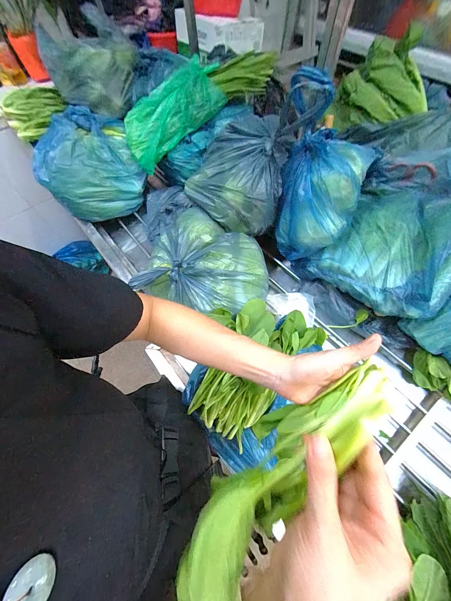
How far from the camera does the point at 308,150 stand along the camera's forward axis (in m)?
0.453

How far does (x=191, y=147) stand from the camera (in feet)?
2.179

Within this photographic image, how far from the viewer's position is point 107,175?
682 millimetres

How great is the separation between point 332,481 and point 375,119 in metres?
0.886

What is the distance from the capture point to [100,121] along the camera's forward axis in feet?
2.234

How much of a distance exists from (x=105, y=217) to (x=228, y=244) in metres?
0.487

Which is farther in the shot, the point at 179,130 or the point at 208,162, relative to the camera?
the point at 179,130

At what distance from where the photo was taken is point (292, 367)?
27.1 centimetres

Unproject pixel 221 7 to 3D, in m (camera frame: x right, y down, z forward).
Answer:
(-0.018, -1.294, 1.059)

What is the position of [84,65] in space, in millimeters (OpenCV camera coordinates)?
(-472, -788, 805)

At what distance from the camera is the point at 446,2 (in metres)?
1.416

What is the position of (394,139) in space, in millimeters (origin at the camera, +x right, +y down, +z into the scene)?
(450, -429, 639)

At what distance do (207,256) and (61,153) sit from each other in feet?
1.769

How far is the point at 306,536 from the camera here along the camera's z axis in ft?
0.485

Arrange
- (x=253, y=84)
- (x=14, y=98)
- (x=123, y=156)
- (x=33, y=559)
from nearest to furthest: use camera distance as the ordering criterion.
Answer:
1. (x=33, y=559)
2. (x=253, y=84)
3. (x=123, y=156)
4. (x=14, y=98)

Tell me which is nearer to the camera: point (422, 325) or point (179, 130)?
point (422, 325)

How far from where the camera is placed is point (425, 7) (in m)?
1.464

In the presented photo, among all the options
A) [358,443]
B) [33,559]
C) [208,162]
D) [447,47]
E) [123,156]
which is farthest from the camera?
[447,47]

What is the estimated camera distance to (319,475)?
0.166m

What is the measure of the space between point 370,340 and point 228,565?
0.223m

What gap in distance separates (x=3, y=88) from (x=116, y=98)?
3.058 ft

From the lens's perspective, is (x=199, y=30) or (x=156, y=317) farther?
(x=199, y=30)

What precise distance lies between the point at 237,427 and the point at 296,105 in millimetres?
547
